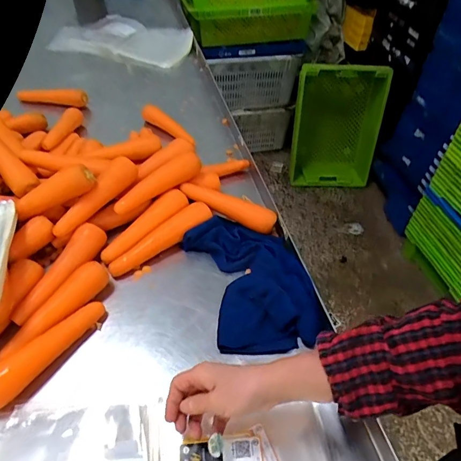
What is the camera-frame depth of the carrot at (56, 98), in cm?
104.3
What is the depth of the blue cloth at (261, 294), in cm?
65.0
